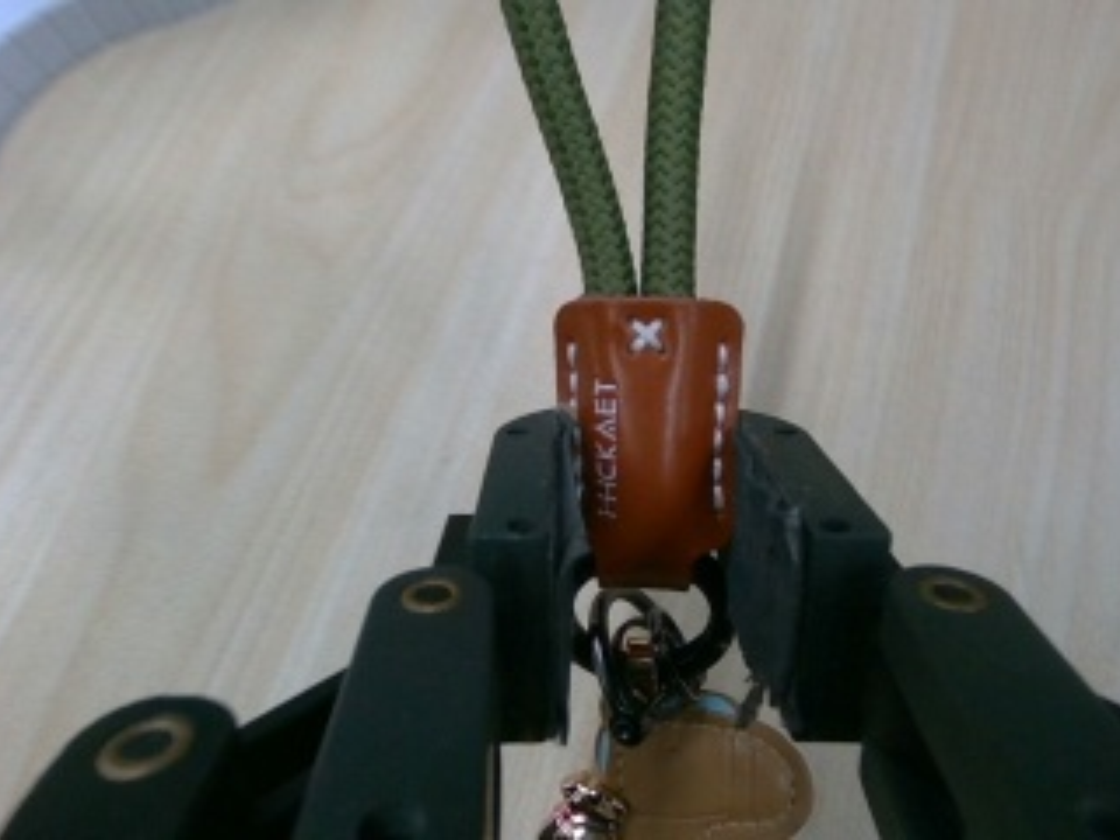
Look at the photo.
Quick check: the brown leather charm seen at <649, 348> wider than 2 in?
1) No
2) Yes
1
